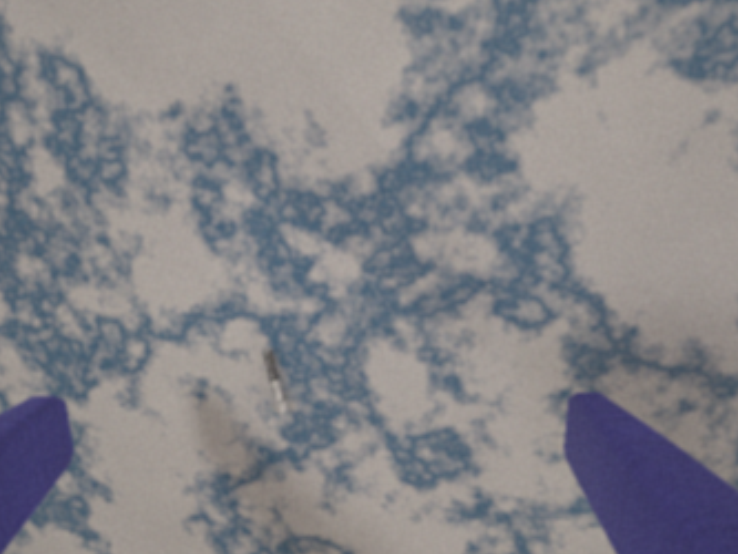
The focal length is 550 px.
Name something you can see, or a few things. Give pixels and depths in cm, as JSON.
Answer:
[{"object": "bolt", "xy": [273, 382], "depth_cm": 14.6}]

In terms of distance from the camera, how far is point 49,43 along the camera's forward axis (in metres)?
0.125

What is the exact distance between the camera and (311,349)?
144 mm

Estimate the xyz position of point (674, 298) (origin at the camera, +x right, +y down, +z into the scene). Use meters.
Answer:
(0.067, 0.004, 0.120)

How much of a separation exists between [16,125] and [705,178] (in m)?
0.160

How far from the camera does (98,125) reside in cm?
13.1

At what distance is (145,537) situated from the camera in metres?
0.188

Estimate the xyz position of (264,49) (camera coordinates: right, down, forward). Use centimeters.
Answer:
(-2.3, -4.9, 11.6)

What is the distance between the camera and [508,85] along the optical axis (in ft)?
0.358

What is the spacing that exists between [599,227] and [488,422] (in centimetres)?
5.7

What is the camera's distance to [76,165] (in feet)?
0.448

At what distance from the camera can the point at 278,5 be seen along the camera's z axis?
0.112 m

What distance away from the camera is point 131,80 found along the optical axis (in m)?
0.125
